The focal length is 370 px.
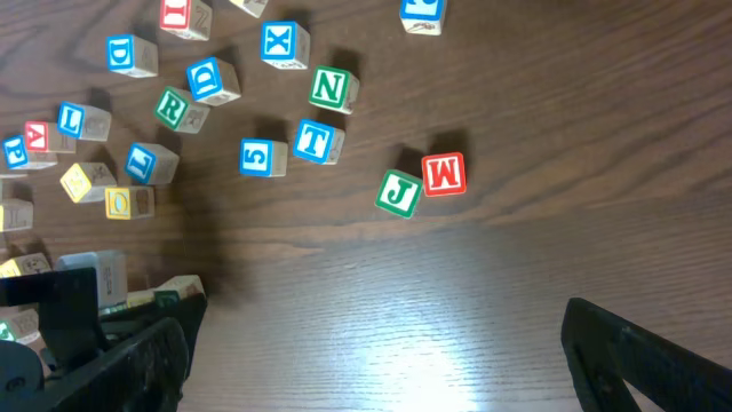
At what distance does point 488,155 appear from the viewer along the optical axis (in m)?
0.29

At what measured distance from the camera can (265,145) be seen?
309 millimetres

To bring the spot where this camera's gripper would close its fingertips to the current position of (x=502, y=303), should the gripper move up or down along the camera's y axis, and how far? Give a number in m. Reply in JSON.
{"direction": "down", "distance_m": 0.047}

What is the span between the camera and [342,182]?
0.33m

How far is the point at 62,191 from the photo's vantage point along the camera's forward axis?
1.349ft

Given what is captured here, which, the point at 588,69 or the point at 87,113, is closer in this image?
the point at 588,69

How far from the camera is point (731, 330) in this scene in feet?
0.87

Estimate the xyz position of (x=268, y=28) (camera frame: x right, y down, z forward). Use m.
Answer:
(-0.076, -0.143, 0.299)

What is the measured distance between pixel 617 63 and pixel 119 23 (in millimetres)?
451

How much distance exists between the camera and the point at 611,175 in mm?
274

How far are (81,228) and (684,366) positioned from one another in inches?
19.87

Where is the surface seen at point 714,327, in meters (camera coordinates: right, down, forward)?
(0.255, 0.090, 0.266)

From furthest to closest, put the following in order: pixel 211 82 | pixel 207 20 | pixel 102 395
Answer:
pixel 207 20, pixel 211 82, pixel 102 395

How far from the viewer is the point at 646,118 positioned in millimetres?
265

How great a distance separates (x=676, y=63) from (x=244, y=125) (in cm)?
34.4

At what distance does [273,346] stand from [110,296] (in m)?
0.15

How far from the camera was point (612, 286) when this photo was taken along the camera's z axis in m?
0.28

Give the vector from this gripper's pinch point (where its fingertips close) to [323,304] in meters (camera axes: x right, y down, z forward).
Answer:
(-0.036, 0.059, 0.248)

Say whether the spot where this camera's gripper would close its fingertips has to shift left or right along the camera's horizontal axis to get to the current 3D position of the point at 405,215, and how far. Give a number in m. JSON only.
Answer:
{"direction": "right", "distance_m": 0.033}

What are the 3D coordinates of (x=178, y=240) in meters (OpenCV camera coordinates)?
(-0.187, 0.038, 0.377)

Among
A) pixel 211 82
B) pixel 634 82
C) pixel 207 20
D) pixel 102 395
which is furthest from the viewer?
pixel 207 20

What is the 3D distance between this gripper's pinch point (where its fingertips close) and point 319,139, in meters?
0.22

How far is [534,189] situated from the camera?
0.29 m

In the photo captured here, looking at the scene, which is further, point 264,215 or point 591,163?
point 264,215

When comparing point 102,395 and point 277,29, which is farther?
point 277,29

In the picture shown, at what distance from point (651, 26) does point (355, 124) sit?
0.23 m

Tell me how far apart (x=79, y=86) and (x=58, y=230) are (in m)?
0.16
